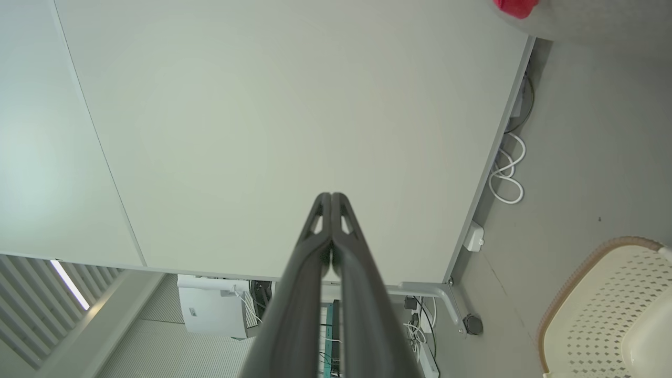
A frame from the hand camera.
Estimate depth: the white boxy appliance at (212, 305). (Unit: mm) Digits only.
1283
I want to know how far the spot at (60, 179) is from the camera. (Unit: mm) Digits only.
814
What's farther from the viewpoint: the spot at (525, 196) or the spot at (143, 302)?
spot at (143, 302)
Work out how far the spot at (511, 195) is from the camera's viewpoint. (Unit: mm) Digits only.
750
